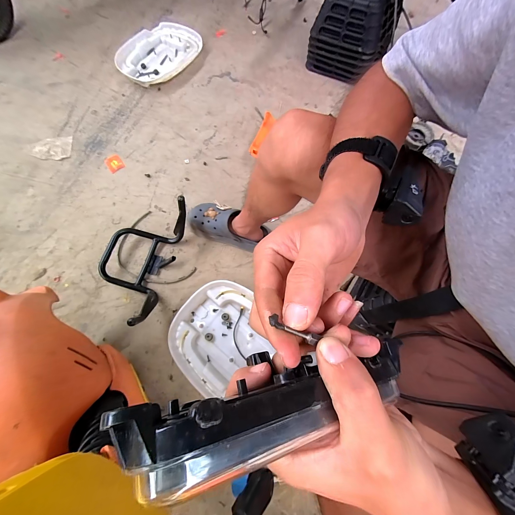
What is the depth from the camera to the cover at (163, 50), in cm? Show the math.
Opposite edges: (128, 78), (192, 28)
True span across the view: about 34.6 cm
Span in the image = sqrt((192 - 128)^2 + (78 - 28)^2) = 81 px
Focal length: about 230 px
Depth = focal length * true span / span in the image = 230 * 34.6 / 81 = 98.2 cm
